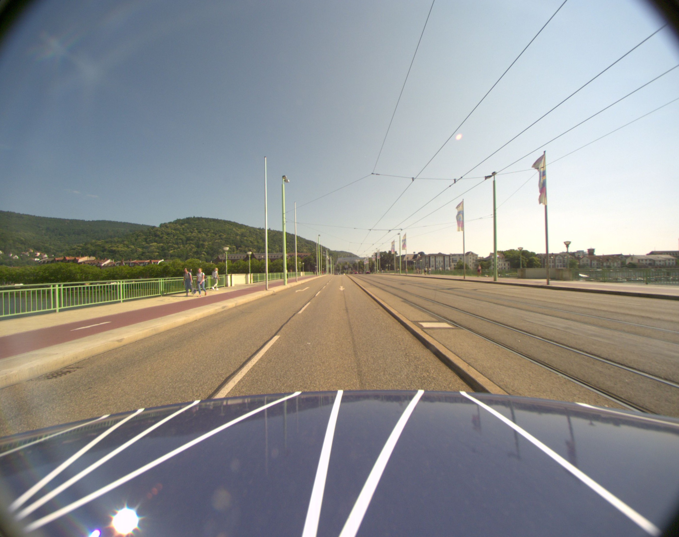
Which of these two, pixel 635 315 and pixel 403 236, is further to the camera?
pixel 403 236

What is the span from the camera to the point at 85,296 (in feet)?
31.1

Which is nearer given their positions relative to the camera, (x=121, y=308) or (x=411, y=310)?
(x=411, y=310)

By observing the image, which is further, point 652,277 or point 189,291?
point 652,277

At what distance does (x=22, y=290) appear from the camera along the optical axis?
298 inches

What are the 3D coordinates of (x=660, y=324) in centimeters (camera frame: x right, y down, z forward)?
(875, 145, 652)

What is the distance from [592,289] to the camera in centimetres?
1454

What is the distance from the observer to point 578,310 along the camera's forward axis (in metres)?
8.10

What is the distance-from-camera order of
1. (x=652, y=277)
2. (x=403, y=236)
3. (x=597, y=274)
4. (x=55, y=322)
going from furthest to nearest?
(x=403, y=236) → (x=597, y=274) → (x=652, y=277) → (x=55, y=322)

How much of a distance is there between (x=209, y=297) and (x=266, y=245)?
18.0 ft

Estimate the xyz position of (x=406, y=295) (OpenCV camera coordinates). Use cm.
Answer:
(378, 138, 1369)

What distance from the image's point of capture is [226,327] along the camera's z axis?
24.3 ft

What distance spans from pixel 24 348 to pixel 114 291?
6588mm

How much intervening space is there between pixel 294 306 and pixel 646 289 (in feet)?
66.5

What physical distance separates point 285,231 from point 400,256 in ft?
144

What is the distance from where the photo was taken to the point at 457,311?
27.7 ft

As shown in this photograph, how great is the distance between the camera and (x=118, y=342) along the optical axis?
5475 mm

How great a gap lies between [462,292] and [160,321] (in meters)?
14.8

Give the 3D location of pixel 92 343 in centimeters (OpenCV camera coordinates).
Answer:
(-556, 162, 533)

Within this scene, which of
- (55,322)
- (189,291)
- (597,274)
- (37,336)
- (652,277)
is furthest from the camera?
(597,274)

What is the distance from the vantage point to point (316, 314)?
8.99 meters

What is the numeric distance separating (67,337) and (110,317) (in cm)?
277

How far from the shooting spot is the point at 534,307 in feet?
28.9
